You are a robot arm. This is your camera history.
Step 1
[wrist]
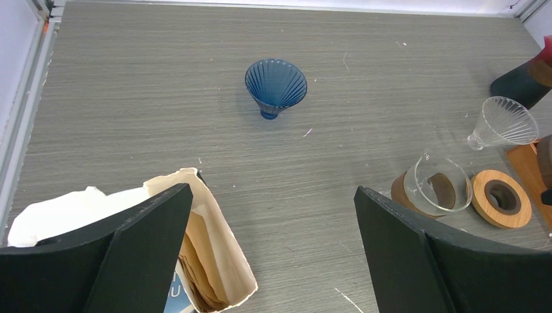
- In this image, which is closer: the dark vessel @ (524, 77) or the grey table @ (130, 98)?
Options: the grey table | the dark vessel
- the grey table
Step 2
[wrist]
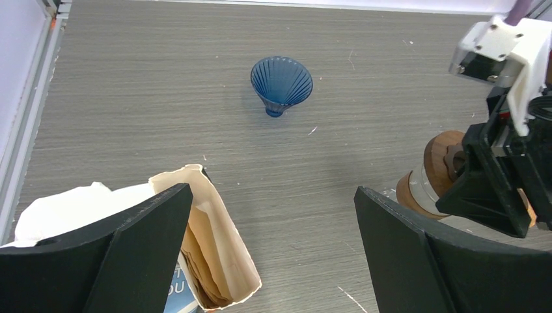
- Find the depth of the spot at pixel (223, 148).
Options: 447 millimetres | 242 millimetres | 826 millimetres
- 447 millimetres
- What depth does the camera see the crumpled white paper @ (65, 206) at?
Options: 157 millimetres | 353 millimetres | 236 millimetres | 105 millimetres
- 353 millimetres
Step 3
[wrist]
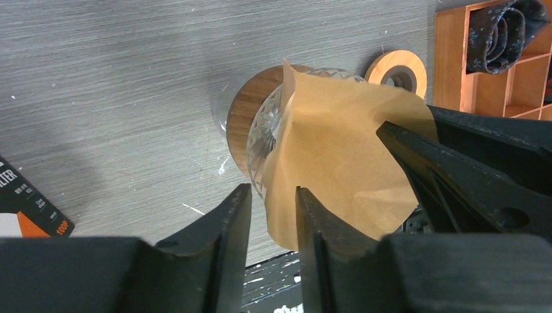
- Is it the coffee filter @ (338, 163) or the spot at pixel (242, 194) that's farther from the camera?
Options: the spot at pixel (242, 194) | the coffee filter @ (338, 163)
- the coffee filter @ (338, 163)
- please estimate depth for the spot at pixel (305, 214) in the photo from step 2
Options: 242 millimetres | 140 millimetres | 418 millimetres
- 418 millimetres
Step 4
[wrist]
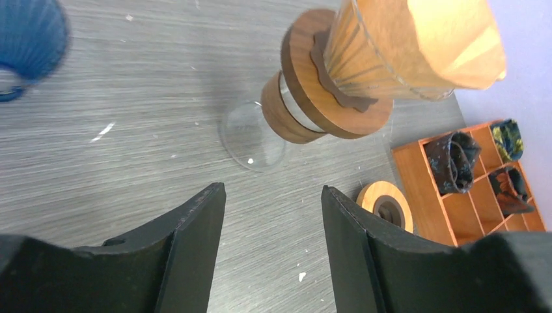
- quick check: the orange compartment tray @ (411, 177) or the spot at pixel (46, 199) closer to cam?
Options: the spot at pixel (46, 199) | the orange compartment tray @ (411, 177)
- the spot at pixel (46, 199)
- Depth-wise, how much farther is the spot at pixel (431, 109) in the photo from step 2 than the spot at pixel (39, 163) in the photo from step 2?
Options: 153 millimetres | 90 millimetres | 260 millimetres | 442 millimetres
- 153 millimetres
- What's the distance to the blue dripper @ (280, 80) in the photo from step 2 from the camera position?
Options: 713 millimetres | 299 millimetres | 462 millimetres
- 462 millimetres
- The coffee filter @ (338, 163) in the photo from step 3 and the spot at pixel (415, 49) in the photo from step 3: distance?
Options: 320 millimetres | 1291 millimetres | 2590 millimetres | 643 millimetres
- 320 millimetres
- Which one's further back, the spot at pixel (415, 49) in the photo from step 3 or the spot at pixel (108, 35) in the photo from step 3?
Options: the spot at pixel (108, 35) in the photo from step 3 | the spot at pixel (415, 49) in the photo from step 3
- the spot at pixel (415, 49) in the photo from step 3
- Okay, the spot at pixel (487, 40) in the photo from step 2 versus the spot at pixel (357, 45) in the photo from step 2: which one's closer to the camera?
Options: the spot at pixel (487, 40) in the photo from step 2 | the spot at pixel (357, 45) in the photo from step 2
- the spot at pixel (487, 40) in the photo from step 2
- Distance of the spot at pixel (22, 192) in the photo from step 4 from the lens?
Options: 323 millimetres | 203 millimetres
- 203 millimetres
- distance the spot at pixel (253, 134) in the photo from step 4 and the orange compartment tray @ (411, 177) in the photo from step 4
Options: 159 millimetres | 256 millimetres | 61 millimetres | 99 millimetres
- 256 millimetres
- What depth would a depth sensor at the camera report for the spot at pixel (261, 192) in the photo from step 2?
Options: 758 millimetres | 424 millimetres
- 424 millimetres
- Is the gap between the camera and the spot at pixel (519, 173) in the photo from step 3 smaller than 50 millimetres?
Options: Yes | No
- No
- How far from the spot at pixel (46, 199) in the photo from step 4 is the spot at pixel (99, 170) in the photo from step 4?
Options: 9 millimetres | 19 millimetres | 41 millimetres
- 41 millimetres
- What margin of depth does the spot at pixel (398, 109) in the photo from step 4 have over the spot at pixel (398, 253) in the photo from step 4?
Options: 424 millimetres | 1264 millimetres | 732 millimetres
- 424 millimetres
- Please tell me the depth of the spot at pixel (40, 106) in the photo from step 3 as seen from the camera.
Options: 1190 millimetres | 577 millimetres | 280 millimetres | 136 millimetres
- 280 millimetres
